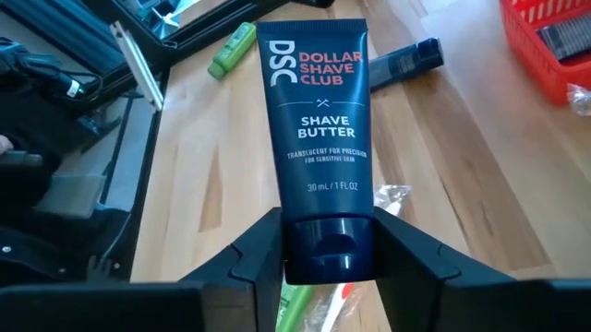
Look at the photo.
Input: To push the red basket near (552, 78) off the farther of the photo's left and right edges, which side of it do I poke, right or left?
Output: right
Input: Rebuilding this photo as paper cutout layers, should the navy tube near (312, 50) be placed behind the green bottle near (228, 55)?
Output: no
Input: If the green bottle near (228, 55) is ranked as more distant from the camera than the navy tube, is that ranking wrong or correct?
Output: correct
